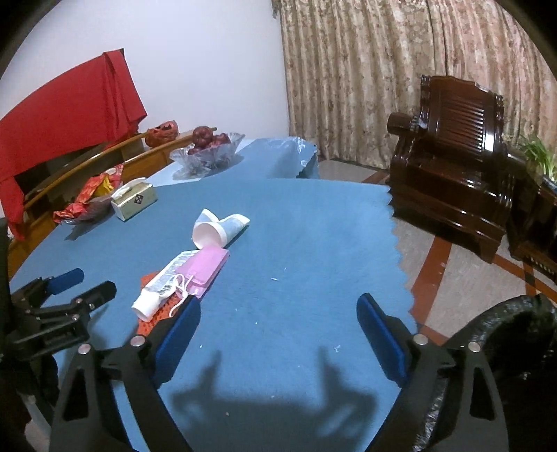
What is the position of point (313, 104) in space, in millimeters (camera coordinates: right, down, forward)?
(381, -1460, 2008)

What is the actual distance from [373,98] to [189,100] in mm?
1650

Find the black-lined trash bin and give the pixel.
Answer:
(515,319)

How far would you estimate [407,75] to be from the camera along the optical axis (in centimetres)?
115.4

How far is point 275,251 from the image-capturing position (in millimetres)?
293

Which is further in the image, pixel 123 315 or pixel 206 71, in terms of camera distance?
pixel 206 71

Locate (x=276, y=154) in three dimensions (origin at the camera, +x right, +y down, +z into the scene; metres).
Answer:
(-0.009, -0.292, 0.722)

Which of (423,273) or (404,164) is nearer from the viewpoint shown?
(423,273)

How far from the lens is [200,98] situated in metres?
1.498

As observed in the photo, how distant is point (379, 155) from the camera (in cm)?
182.9

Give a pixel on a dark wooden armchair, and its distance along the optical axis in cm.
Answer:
(453, 167), 96.1 cm

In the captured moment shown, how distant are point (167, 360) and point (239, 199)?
1.279ft

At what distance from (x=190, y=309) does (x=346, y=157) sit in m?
2.319

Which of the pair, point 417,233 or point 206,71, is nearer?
point 417,233

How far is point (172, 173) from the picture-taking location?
73.9 cm

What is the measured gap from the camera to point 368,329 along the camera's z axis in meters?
0.089

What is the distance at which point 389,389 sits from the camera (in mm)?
129

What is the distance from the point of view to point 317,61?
1646 millimetres

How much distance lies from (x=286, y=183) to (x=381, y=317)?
0.398 metres

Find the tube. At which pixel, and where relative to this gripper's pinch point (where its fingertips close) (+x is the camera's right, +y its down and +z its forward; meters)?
[162,284], offset (-0.147, 0.023, 0.107)
